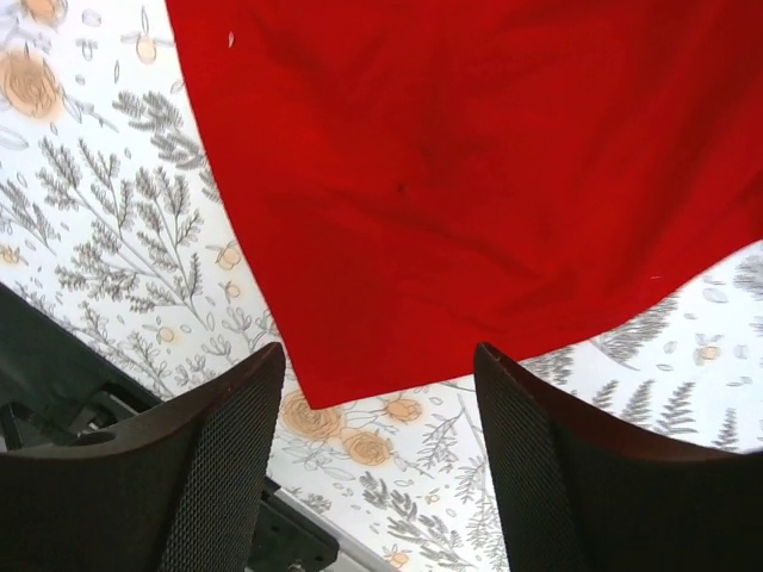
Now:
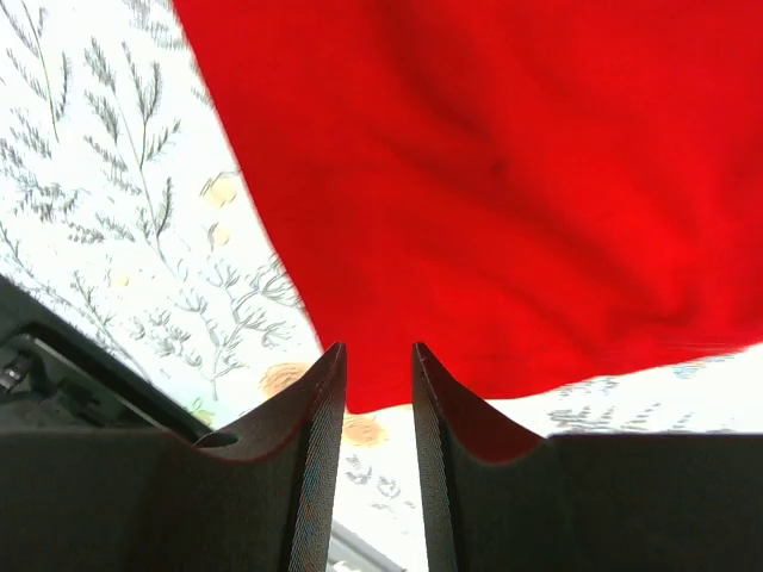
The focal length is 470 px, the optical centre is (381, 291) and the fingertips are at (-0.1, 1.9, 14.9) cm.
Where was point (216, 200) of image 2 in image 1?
[227, 264]
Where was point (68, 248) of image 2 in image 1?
[131, 317]
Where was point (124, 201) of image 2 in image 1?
[166, 275]
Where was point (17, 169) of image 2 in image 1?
[96, 263]
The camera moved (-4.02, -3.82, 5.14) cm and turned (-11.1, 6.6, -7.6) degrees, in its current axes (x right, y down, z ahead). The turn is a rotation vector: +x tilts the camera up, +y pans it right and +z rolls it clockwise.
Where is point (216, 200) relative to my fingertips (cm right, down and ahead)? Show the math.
In image 1: (227, 264)
Lens distortion: small
Corrected for the turn = (227, 264) rotated by (11.1, -6.6, 7.6) degrees = (169, 141)
Disparity in y = 141 − 200 = -59 px
Pixels from centre = 141 − 291 = -150 px
Depth = (focal length × move down − pixels from centre × move ahead) / disparity = (470 × (-3.82) − (-150) × 5.14) / (-59) = (-1795.4 − (-771)) / (-59) = -1024.4 / (-59) = 17.4 cm
Right of the camera = (x − centre x) × depth / focal length = (216 − 381) × 17.4 / 470 = -6.1 cm
Down from the camera = (y − centre y) × depth / focal length = (200 − 291) × 17.4 / 470 = -3.4 cm
From the fingertips = (right, down, depth) − fingertips = (-6.1, -3.4, 17.4) − (-0.1, 1.9, 14.9) = (-6.0, -5.3, 2.5) cm
Is that point where the fingertips would close? no
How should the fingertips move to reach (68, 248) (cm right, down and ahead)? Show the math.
In image 1: (131, 317)
Lens distortion: small
Corrected for the turn = (131, 317) rotated by (11.1, -6.6, 7.6) degrees = (57, 184)
Disparity in y = 184 − 248 = -64 px
Pixels from centre = 184 − 291 = -107 px
Depth = (focal length × move down − pixels from centre × move ahead) / disparity = (470 × (-3.82) − (-107) × 5.14) / (-64) = (-1795.4 − (-549.98)) / (-64) = -1245.42 / (-64) = 19.5 cm
Right of the camera ≈ -13.2 cm
Down from the camera ≈ -1.8 cm
From the fingertips = (right, down, depth) − fingertips = (-13.2, -1.8, 19.5) − (-0.1, 1.9, 14.9) = (-13.1, -3.7, 4.6) cm
Is that point where the fingertips would close? no
